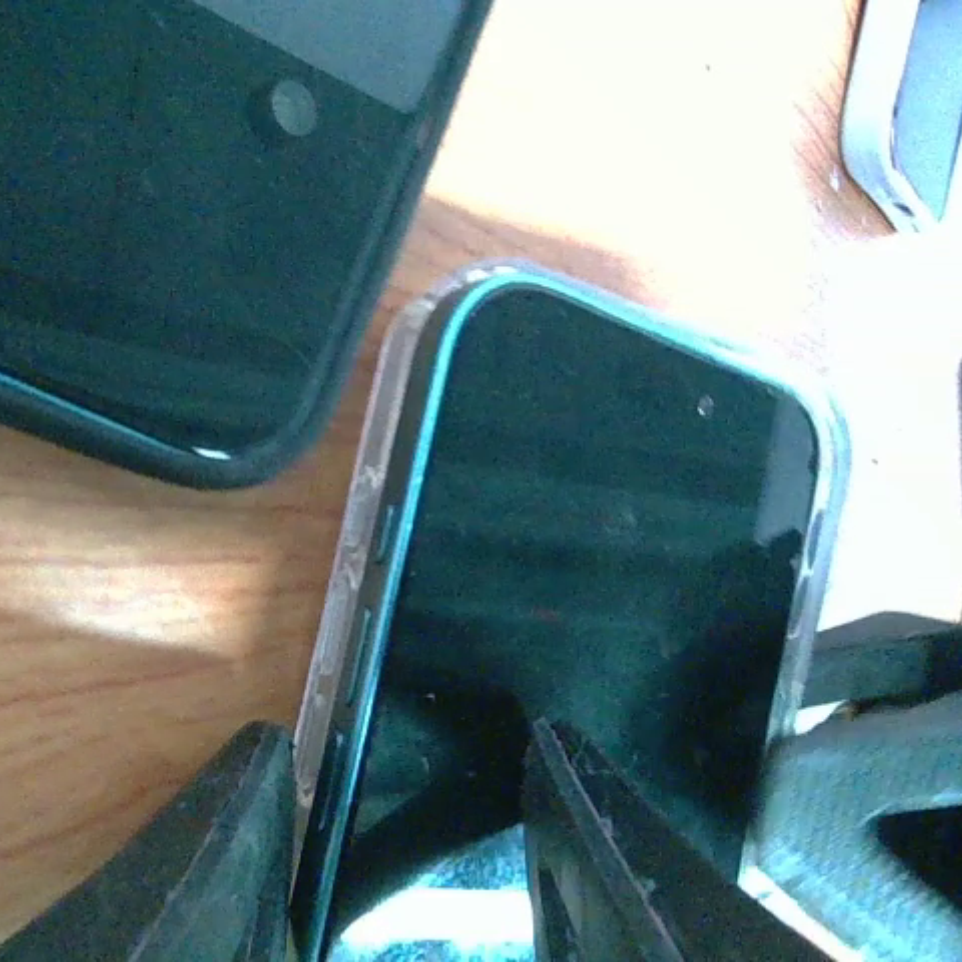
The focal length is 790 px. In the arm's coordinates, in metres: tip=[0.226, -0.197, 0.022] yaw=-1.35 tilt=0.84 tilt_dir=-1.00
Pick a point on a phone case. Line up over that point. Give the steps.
Phone case: at (357, 540)
Going straight down, the gripper lands at: (409, 770)
Error right in the image ≈ -0.001 m
Error up in the image ≈ 0.028 m
Image right, in the arm's axes = (cos(yaw), sin(yaw)) = (cos(-1.35), sin(-1.35)) = (0.219, -0.976)
Image up, in the arm's axes = (-sin(yaw), cos(yaw)) = (0.976, 0.219)
Move = error right * image right + error up * image up = -0.001 * (0.219, -0.976) + 0.028 * (0.976, 0.219) = (0.027, 0.007) m
New position = tip + move = (0.226, -0.197) + (0.027, 0.007) = (0.253, -0.190) m
Distance to move = sqrt(0.027^2 + 0.007^2) = 0.028 m
Lined up already (within 0.02 m)? 0.028 >= 0.02, so no
